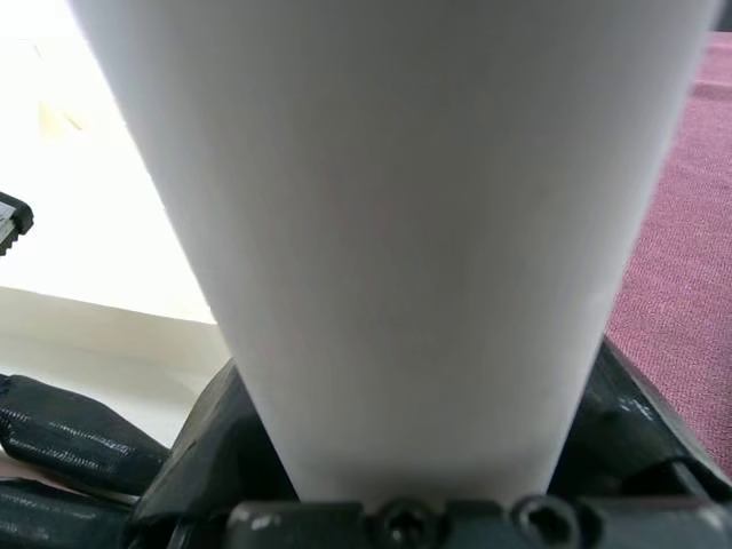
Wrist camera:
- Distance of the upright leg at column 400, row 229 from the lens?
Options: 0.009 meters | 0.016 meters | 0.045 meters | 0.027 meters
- 0.045 meters
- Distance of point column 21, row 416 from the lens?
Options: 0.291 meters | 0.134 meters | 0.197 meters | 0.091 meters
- 0.134 meters
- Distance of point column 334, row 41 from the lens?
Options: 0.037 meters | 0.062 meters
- 0.037 meters
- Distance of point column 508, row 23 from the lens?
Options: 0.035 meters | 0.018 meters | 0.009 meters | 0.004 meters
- 0.035 meters
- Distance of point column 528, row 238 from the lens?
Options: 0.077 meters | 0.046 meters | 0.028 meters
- 0.046 meters
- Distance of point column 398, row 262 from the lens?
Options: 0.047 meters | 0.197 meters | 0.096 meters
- 0.047 meters
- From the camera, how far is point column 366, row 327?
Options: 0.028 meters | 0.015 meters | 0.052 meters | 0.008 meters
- 0.052 meters
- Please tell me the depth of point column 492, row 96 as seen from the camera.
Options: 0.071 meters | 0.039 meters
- 0.039 meters
